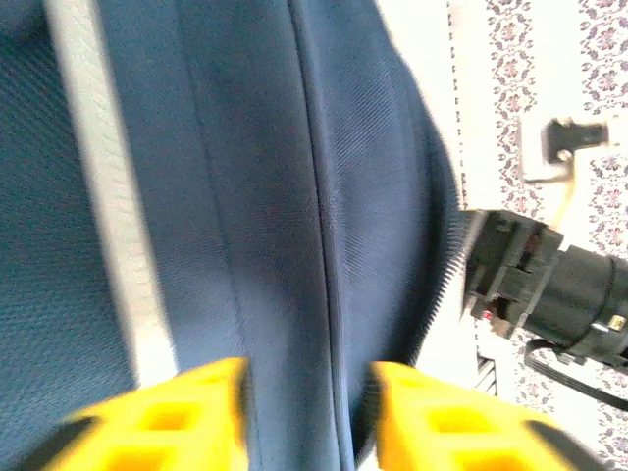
1. Could you work out the distance between the surface at 591,246 and the surface at 550,434?
70.7 cm
2. With the surface at 550,434 as zero, what's the depth of the surface at 540,16?
56.3 cm
3. Find the real distance, not the image one, between the surface at 540,16 and the surface at 613,362.
63.4 cm
4. Please tell me the depth of the surface at 613,362 as seen from the camera.
21.0 cm
5. Say the depth of the surface at 591,246.
62.5 cm
6. Checking: how far is the surface at 498,18 from my camera right now?
66.6 cm
7. Estimate the camera's range to the surface at 599,326.
20.4 cm
8. Estimate the camera's range to the surface at 570,268.
20.9 cm
